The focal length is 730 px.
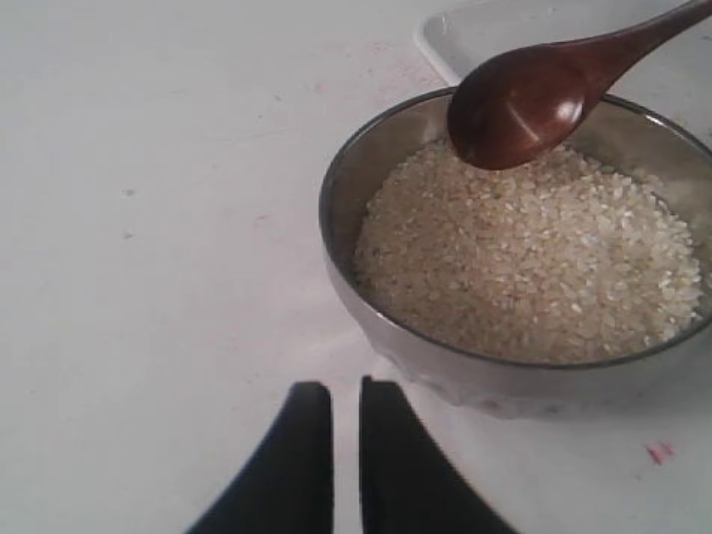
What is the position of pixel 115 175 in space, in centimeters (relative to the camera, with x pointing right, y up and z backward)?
(-15.0, 5.7, -45.5)

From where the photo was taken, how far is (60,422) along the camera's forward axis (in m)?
0.344

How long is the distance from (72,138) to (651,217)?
0.355m

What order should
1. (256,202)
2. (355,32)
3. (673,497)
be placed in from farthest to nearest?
1. (355,32)
2. (256,202)
3. (673,497)

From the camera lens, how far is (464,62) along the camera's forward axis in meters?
0.525

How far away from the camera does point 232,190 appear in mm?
443

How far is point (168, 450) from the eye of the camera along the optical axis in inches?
13.13

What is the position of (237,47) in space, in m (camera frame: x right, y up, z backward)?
(-0.089, 0.164, -0.542)

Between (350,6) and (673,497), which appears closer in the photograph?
(673,497)

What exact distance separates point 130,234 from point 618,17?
396 mm

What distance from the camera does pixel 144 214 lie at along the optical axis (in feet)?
1.418

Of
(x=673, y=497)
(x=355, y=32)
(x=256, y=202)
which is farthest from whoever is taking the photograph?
(x=355, y=32)

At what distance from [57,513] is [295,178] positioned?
226 mm

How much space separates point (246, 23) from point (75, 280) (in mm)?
264

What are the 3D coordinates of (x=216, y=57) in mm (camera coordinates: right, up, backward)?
(-103, 154, -535)

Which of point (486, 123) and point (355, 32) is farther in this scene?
point (355, 32)

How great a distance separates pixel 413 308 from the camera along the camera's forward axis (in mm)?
334

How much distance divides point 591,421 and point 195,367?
18.9 centimetres

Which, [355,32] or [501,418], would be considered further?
[355,32]

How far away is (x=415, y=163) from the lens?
0.379 meters

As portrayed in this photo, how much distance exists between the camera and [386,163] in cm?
37.1

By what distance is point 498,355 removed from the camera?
0.320 m

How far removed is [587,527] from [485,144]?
0.575ft
